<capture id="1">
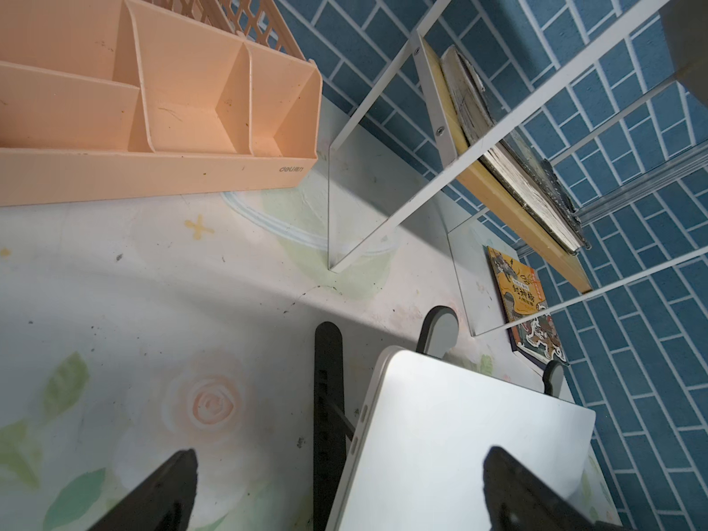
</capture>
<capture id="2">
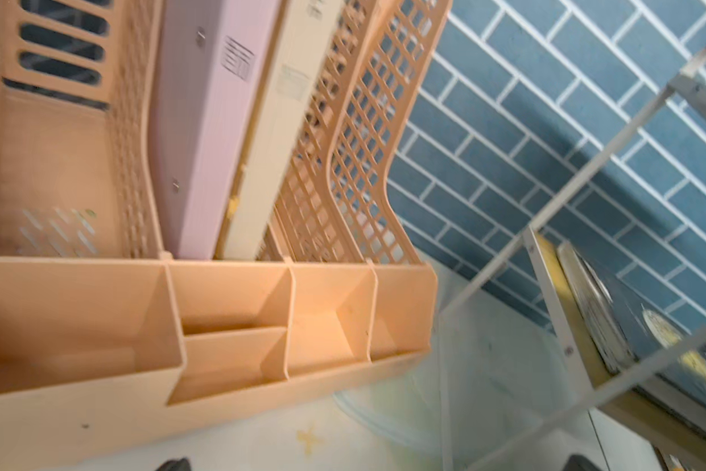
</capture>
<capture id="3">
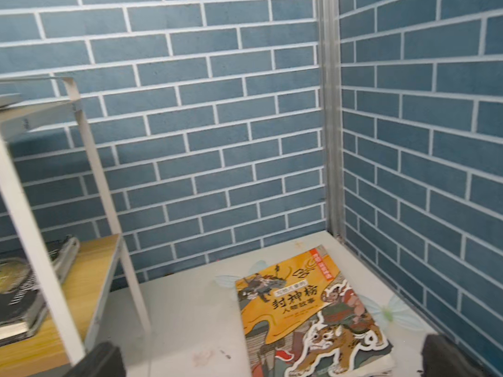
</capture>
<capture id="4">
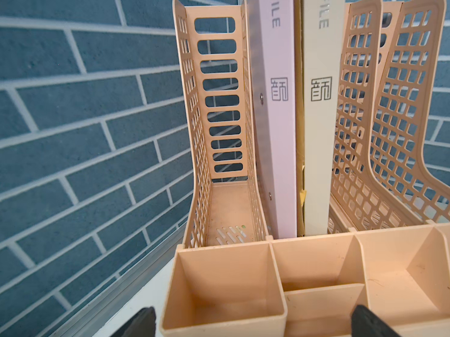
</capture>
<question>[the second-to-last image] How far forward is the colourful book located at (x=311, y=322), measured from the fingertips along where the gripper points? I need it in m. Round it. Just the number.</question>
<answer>0.25</answer>
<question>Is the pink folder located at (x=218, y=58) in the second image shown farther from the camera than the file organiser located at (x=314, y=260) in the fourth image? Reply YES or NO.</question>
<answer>NO</answer>
